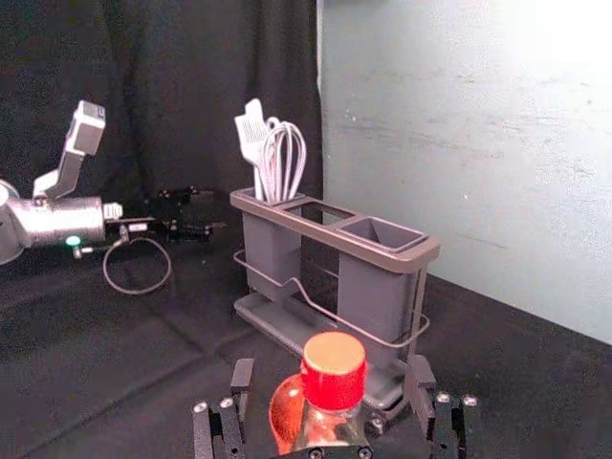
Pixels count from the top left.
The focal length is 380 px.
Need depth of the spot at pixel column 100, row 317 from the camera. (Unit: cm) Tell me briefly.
Roughly 48.0 centimetres.
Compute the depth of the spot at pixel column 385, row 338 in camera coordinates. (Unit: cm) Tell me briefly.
Estimated at 32.9 centimetres.
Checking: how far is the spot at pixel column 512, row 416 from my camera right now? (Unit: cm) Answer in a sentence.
I'd estimate 34.8 centimetres.
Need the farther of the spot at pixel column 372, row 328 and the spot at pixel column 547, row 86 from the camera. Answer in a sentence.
The spot at pixel column 547, row 86 is deeper.
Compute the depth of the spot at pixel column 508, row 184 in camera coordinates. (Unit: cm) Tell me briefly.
Looks like 74.3 centimetres.
